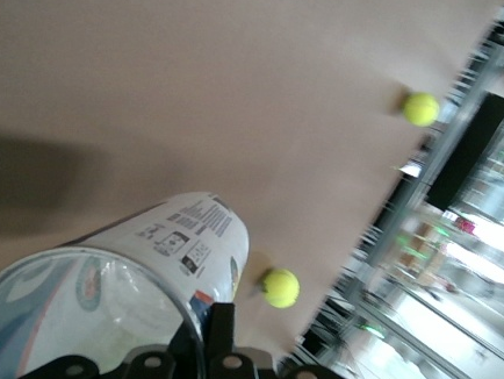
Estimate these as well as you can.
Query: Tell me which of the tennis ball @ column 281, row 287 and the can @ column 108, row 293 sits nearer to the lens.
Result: the can
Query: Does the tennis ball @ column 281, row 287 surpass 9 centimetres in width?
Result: no
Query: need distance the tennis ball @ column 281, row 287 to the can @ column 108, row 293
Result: about 626 millimetres
